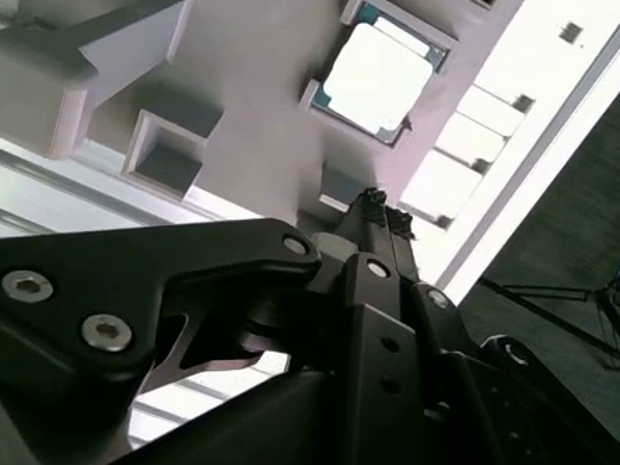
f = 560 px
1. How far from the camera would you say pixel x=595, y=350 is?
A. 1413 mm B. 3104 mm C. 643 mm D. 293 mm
A.
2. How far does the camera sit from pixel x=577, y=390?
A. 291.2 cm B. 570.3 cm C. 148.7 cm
C.
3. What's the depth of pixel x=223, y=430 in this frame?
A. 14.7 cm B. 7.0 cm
B.
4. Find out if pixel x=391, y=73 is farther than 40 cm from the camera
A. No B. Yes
A.
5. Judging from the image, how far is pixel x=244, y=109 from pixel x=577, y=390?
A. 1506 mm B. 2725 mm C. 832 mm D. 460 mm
A.
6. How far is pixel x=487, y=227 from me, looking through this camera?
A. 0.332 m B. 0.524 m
A.
